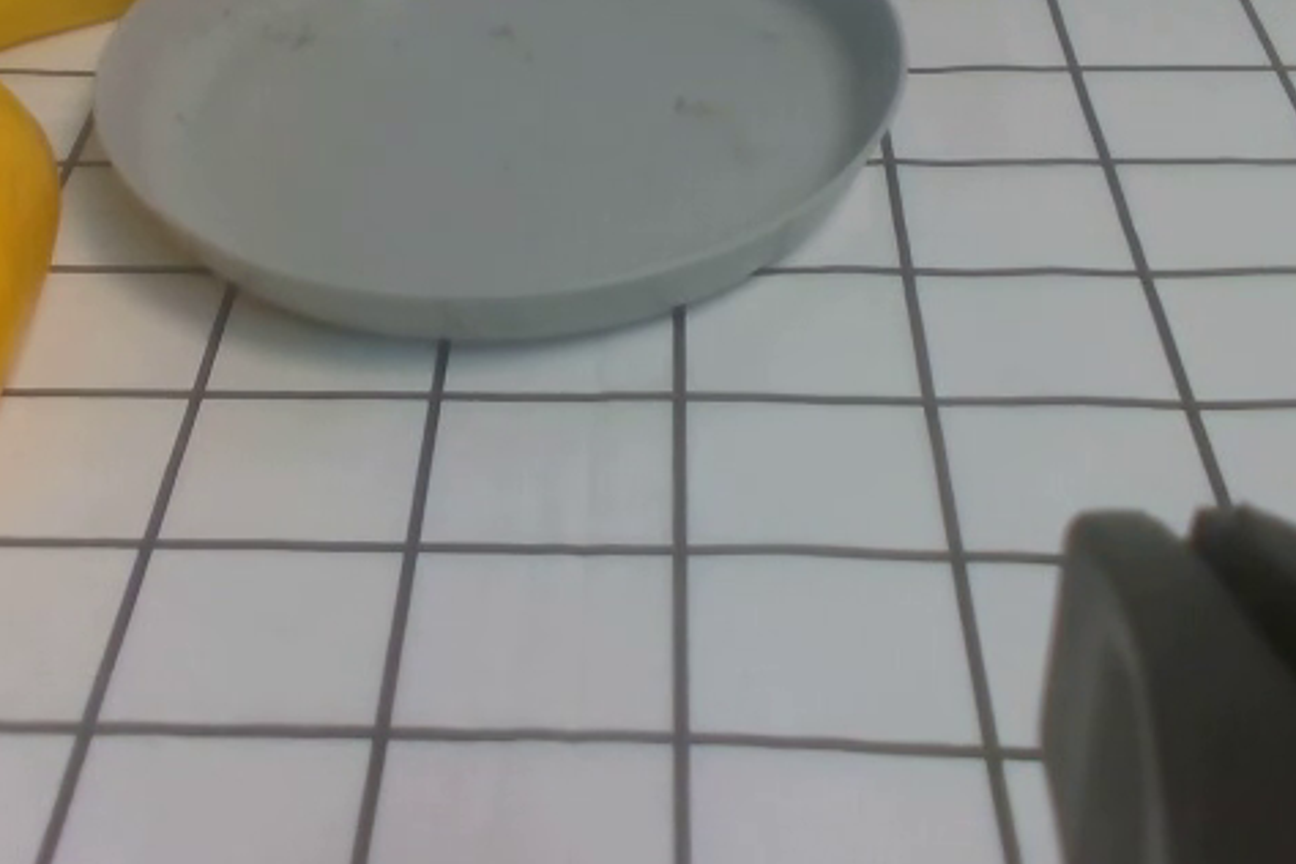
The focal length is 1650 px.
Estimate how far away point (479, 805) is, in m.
0.26
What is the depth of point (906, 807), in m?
0.26
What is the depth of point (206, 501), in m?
0.32
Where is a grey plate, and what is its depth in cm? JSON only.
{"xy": [509, 83], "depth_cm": 41.7}
